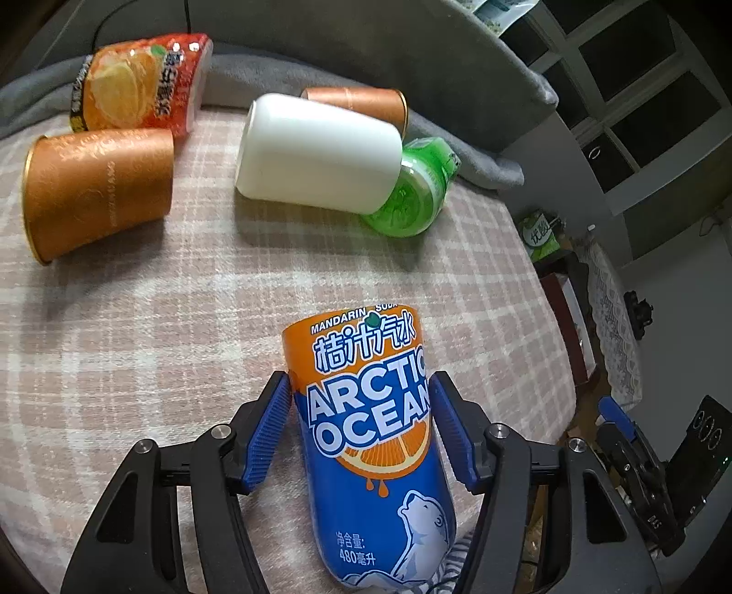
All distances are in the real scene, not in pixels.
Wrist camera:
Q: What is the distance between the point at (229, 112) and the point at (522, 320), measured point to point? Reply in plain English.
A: My estimate is 37.6 centimetres.
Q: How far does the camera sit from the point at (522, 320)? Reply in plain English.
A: It's 29.1 centimetres away.
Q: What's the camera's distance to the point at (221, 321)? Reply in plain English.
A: Depth: 13.7 centimetres.
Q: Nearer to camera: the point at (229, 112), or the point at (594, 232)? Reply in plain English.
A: It looks like the point at (229, 112) is nearer.
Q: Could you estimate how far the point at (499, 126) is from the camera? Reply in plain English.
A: It's about 33.2 centimetres away.
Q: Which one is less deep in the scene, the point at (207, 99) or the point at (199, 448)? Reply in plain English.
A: The point at (199, 448) sits closer.
